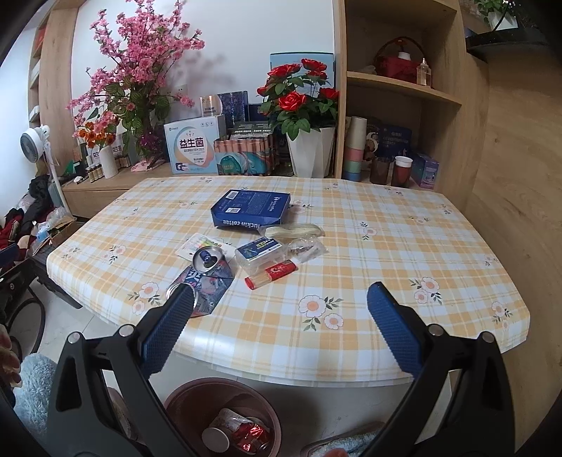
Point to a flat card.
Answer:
(206, 244)

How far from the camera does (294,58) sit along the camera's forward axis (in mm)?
708

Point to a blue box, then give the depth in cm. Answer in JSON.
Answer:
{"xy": [251, 207], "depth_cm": 45.0}

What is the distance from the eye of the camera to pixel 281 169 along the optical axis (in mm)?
834

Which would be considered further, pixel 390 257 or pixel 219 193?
pixel 219 193

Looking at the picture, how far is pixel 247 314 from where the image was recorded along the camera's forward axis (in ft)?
0.916

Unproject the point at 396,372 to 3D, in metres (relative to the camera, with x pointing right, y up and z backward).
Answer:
(0.144, -0.185, -0.197)

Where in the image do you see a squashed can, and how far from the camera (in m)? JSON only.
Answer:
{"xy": [207, 272], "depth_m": 0.313}

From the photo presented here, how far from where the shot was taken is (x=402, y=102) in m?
0.750

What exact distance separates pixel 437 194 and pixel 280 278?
65.3cm

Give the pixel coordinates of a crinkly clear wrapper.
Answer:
(305, 249)

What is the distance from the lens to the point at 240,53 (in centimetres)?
79.0

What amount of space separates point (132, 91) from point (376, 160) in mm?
1185

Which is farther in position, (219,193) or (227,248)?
(219,193)

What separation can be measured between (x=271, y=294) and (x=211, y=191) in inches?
16.68

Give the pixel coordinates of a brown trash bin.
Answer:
(183, 404)

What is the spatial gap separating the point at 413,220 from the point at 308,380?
451 millimetres

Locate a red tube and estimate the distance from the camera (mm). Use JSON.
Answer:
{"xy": [270, 274], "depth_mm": 332}

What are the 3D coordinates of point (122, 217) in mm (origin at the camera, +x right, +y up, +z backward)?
(-468, 24, -513)

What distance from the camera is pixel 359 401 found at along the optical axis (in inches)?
19.42

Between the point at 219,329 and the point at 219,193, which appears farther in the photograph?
the point at 219,193

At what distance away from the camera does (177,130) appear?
77.2 centimetres

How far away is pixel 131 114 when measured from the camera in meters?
0.852
